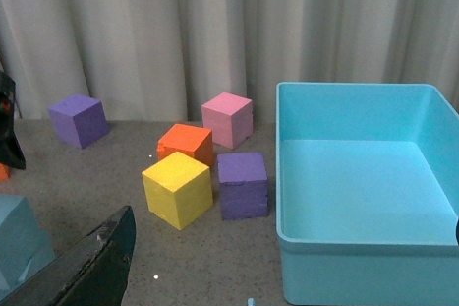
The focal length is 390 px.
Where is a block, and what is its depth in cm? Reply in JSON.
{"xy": [178, 183], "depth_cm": 45.3}
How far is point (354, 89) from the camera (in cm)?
60.8
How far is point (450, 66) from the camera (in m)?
0.663
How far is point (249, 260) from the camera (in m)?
0.434
